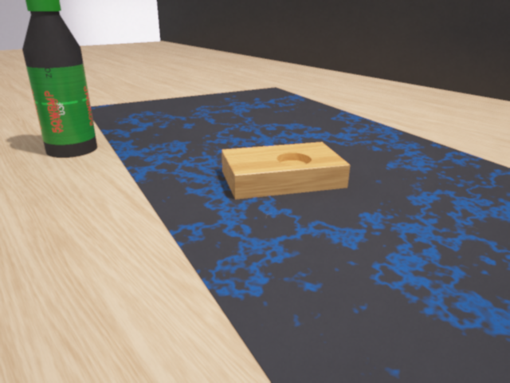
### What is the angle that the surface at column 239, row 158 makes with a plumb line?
about 90°

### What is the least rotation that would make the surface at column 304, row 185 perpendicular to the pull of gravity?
about 90°

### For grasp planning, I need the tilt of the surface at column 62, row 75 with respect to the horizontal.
about 90°

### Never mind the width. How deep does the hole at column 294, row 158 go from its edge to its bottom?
about 0.8 centimetres

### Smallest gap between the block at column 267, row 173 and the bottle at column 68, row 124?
about 15.7 centimetres

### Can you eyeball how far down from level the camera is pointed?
about 26°

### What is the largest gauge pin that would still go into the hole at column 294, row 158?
about 3.2 centimetres

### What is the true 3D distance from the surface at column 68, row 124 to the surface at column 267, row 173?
about 22.4 centimetres

